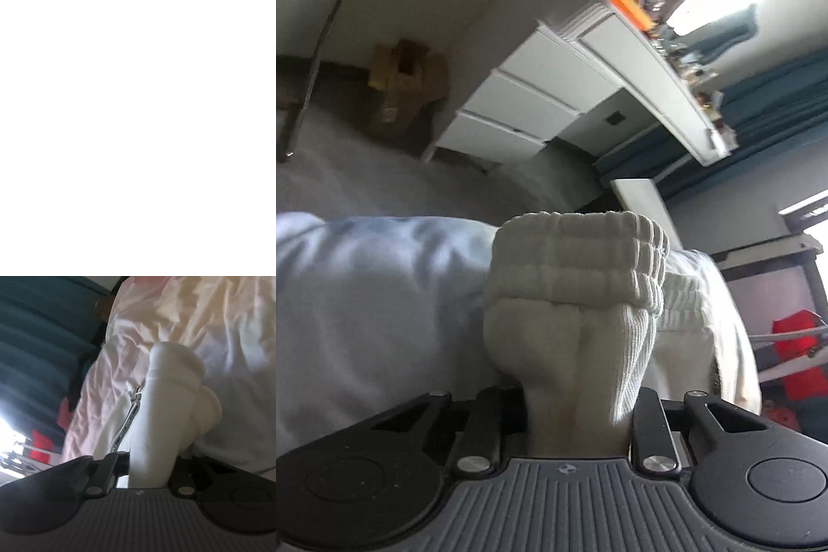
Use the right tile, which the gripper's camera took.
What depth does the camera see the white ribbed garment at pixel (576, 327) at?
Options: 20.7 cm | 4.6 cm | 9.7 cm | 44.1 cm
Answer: 9.7 cm
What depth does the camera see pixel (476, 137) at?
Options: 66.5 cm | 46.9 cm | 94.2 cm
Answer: 94.2 cm
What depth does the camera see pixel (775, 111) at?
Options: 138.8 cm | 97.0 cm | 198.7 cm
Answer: 138.8 cm
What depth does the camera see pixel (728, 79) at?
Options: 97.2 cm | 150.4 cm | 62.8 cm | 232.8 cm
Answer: 150.4 cm
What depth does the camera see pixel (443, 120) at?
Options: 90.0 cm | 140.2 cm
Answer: 90.0 cm
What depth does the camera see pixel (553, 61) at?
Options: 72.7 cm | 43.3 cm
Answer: 72.7 cm
